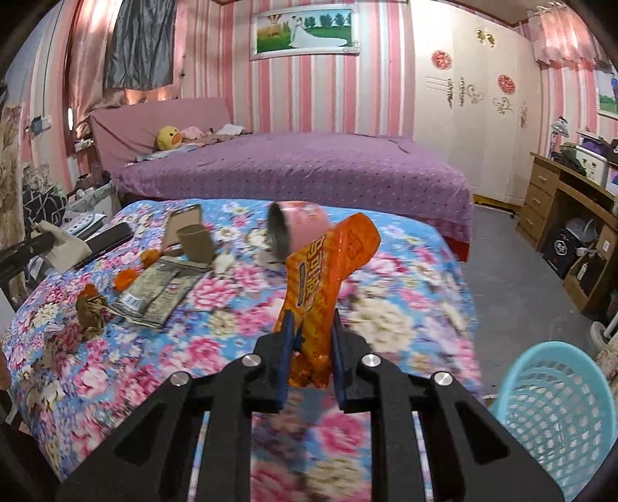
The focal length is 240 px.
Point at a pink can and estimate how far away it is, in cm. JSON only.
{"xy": [294, 224], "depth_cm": 27.7}
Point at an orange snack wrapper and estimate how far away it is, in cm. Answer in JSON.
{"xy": [318, 269], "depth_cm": 12.1}
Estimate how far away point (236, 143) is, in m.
1.764
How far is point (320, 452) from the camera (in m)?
0.122
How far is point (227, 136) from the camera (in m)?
2.181
